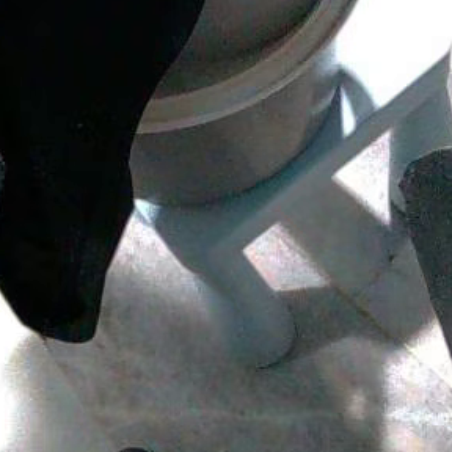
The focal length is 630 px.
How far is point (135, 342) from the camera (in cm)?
74.6
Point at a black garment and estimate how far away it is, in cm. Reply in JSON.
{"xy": [38, 55], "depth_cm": 23.8}
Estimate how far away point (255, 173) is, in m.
0.486
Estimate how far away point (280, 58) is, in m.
0.346
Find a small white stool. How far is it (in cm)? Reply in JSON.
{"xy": [394, 60], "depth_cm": 51.0}
